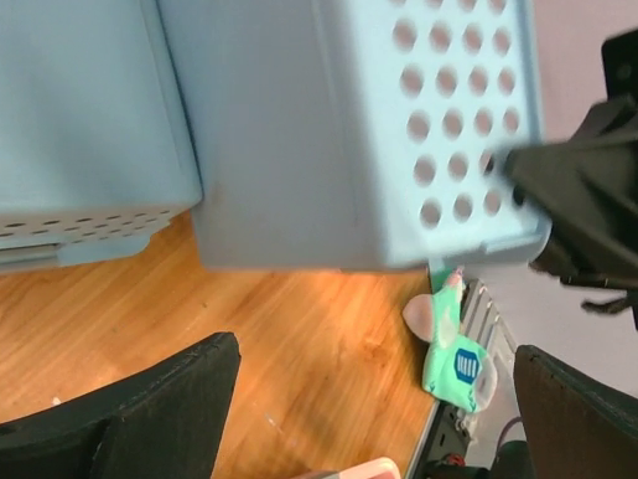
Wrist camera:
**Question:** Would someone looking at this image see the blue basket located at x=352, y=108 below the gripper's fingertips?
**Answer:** no

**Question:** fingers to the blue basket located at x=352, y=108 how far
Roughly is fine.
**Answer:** 7cm

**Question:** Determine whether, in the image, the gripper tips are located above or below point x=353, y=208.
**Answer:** below

